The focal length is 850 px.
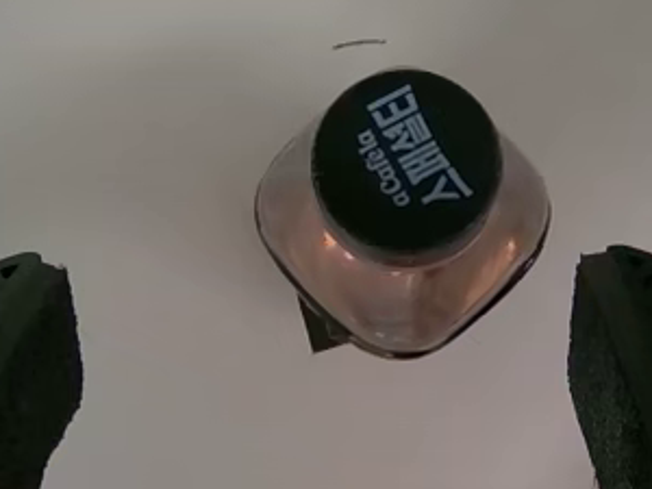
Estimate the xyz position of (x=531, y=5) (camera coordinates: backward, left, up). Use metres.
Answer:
(-0.349, -0.087, 0.101)

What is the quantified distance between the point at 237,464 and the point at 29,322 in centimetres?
23.2

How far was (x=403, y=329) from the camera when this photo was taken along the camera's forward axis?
20.8 cm

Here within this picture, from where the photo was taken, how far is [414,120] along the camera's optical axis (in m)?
0.174

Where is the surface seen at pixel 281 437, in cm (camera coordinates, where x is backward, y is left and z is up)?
(-32.8, 1.6, -7.3)

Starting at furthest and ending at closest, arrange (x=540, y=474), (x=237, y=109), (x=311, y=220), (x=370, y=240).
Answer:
(x=237, y=109)
(x=540, y=474)
(x=311, y=220)
(x=370, y=240)

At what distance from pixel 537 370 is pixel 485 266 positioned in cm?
13.7

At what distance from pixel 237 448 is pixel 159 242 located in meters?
0.086

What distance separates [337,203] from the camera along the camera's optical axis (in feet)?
0.566

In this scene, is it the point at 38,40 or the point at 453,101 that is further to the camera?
the point at 38,40

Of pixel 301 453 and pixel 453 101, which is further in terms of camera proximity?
pixel 301 453

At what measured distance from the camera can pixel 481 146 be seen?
17.2 centimetres

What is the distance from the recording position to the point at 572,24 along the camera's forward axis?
347 mm

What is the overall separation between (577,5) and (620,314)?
0.277 metres

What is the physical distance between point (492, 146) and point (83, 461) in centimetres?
22.7

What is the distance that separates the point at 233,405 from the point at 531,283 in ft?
0.409

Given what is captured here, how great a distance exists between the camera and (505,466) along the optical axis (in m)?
0.321

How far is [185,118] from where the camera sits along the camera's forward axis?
350mm

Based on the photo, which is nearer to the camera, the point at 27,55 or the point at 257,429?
the point at 257,429

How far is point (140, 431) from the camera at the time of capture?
0.332 meters

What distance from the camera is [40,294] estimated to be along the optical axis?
11.3 cm

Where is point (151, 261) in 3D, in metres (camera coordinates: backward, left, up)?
(-0.342, 0.069, -0.007)

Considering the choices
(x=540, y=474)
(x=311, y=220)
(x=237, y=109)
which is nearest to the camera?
(x=311, y=220)
